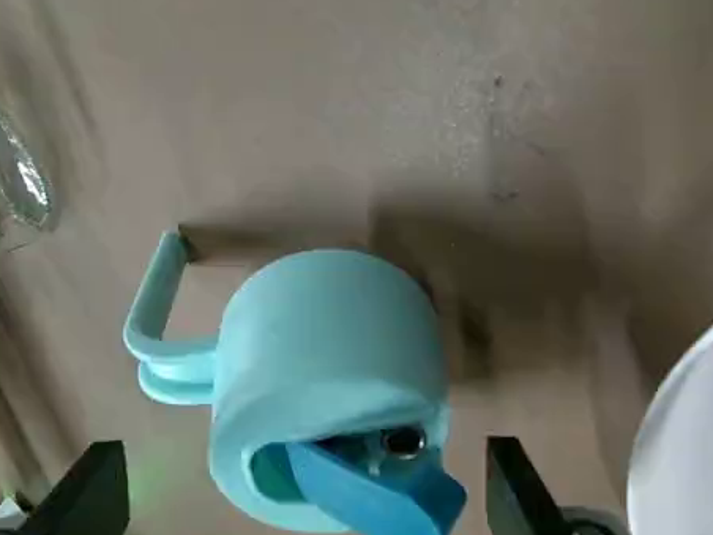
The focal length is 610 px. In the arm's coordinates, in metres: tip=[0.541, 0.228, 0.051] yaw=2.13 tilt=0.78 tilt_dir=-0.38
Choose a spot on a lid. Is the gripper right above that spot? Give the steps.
Lid: pixel (325, 384)
Going straight down, the gripper lands at: (310, 443)
Offset right in the picture ≈ 0.008 m
Offset up in the picture ≈ 0.027 m
Picture right, in the arm's axes = (cos(yaw), sin(yaw)) = (cos(2.13), sin(2.13)) = (-0.531, 0.848)
Picture up, in the arm's axes = (-sin(yaw), cos(yaw)) = (-0.848, -0.531)
Move = offset right × picture right + offset up × picture up = 0.008 × (-0.531, 0.848) + 0.027 × (-0.848, -0.531) = (-0.027, -0.008) m
Target = tip + move = (0.541, 0.228) + (-0.027, -0.008) = (0.514, 0.220) m
Length of the move = √((-0.027)² + (-0.008)²) = 0.028 m
Lined up (within 0.02 m)? 0.028 ≥ 0.02, so no
